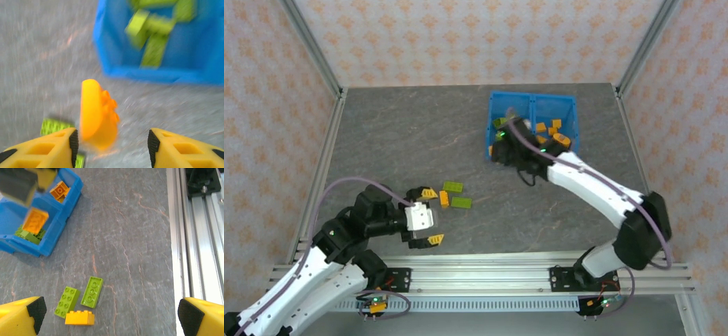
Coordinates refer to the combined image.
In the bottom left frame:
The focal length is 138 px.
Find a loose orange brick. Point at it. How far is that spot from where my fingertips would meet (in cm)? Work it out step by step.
Where the fingertips would meet: pixel (112, 303), depth: about 9.4 cm
Loose orange brick: pixel (80, 318), depth: about 26.0 cm
Ahead = object depth - fingertip depth = 26.0 - 9.4 = 16.6 cm
Right of the fingertips: about -5.9 cm
Down from the fingertips: about 9.0 cm
Straight-line distance = sqrt(ahead^2 + right^2 + down^2) = sqrt(16.6^2 + (-5.9)^2 + 9.0^2) = 19.8 cm
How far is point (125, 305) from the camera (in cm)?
27.5
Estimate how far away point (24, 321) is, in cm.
7.2
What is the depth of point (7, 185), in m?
0.197
